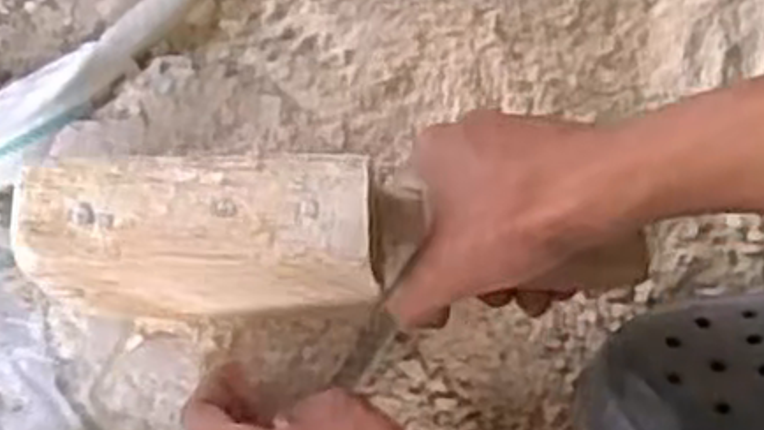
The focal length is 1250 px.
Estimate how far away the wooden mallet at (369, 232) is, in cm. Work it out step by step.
Opposite edges: (10, 240), (644, 240)
Actual span ~ 25.6 cm
Span in pixels = 644 - 10 = 634 px
Distance = focal length * actual span / span in pixels = 1250 * 25.6 / 634 = 50.5 cm
